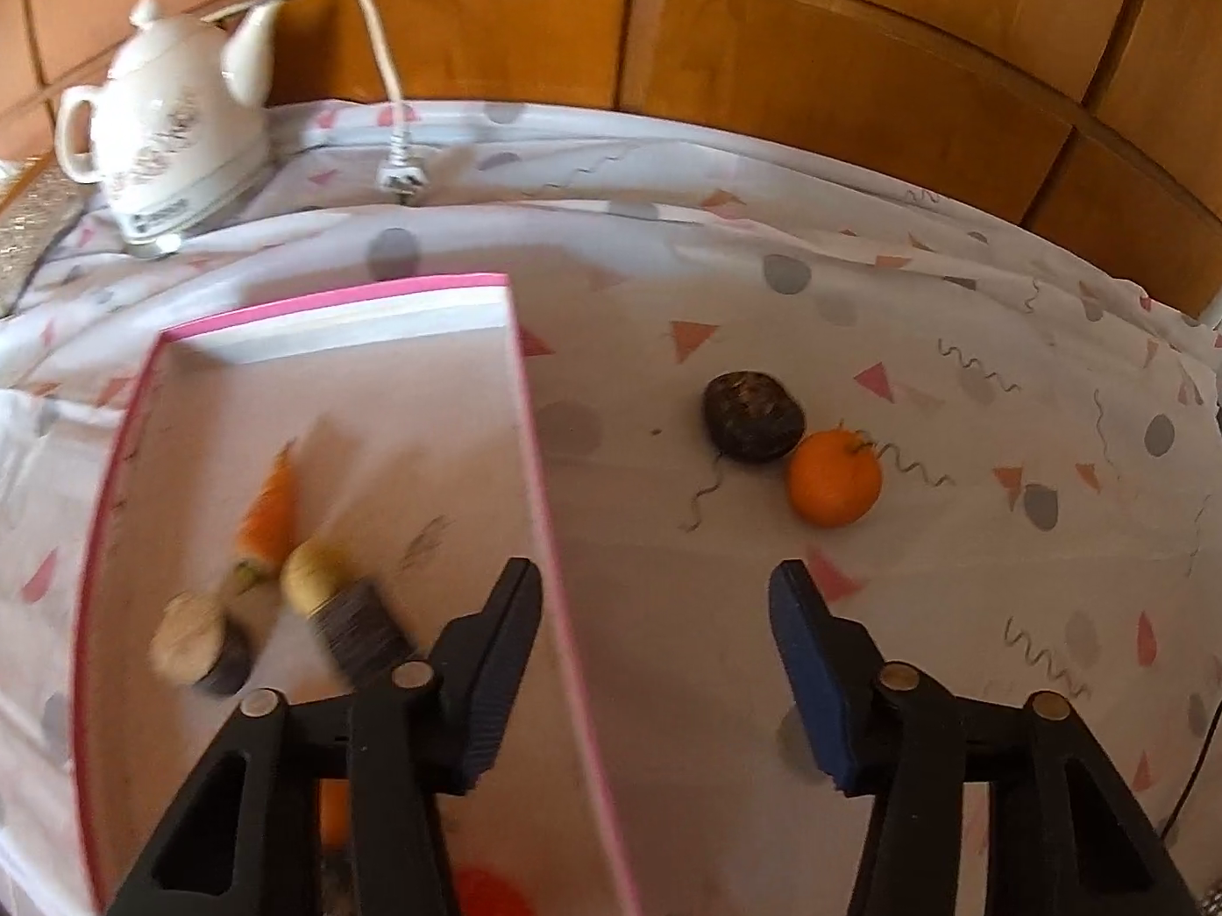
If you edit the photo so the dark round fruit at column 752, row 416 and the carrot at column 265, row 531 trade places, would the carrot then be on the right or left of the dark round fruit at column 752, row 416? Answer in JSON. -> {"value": "right"}
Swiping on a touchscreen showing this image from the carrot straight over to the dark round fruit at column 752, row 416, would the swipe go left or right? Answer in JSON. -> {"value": "right"}
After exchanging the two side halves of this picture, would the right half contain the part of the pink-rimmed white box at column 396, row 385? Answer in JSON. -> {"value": "yes"}
